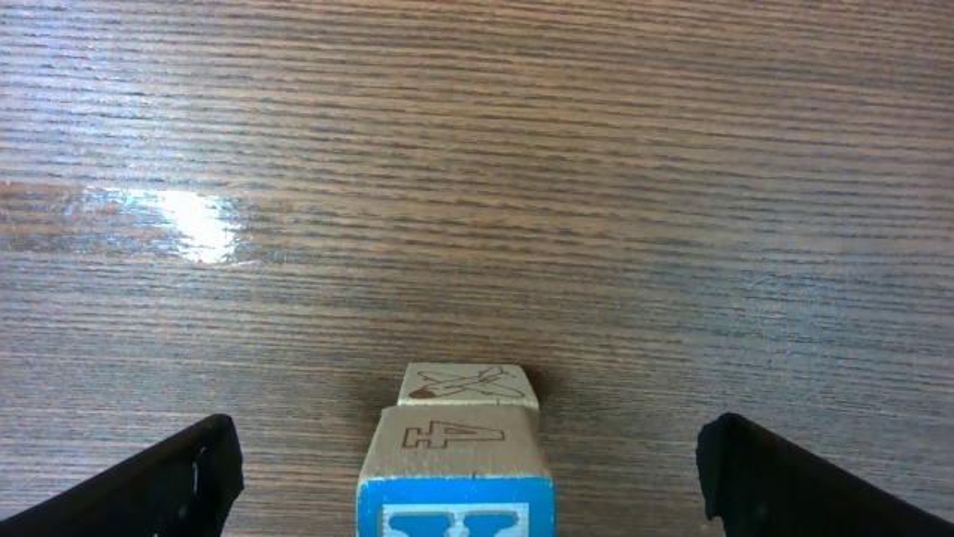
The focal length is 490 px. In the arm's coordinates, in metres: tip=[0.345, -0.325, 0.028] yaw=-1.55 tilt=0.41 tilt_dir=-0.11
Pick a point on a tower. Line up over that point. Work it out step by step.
Tower: pixel (453, 466)
Where the gripper would land: (473, 440)
Offset right in the picture ≈ -0.004 m
Offset up in the picture ≈ 0.002 m
Picture right, in the arm's axes = (cos(yaw), sin(yaw)) = (cos(-1.55), sin(-1.55)) = (0.021, -1.000)
Picture up, in the arm's axes = (-sin(yaw), cos(yaw)) = (1.000, 0.021)
Move = offset right · picture right + offset up · picture up = -0.004 · (0.021, -1.000) + 0.002 · (1.000, 0.021) = (0.002, 0.004) m
Target = tip + move = (0.345, -0.325) + (0.002, 0.004) = (0.347, -0.321) m
Distance to move = √(0.002² + 0.004²) = 0.004 m
Already lined up (within 0.02 m)? 0.004 < 0.02, so yes
